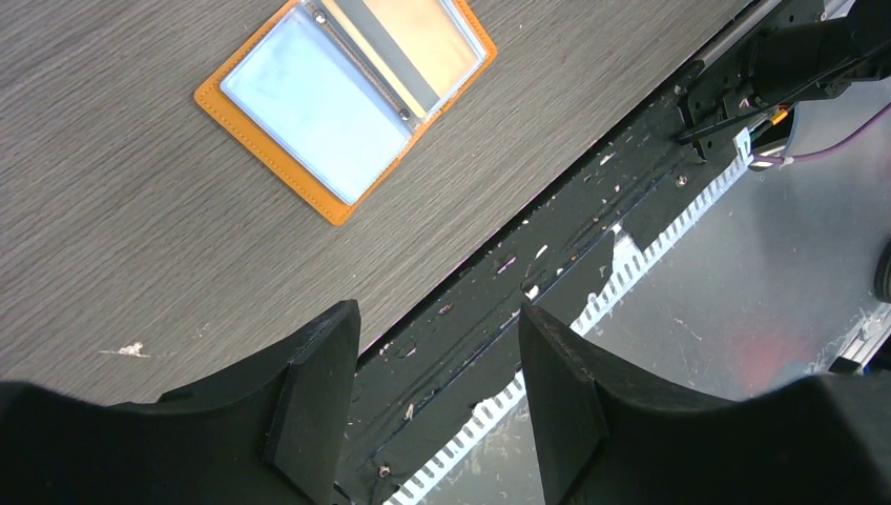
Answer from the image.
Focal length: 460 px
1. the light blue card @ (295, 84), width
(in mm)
approximately 61 millimeters
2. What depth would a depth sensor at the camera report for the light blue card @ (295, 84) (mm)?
approximately 248 millimeters
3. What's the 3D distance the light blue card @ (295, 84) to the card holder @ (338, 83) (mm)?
approximately 24 millimeters
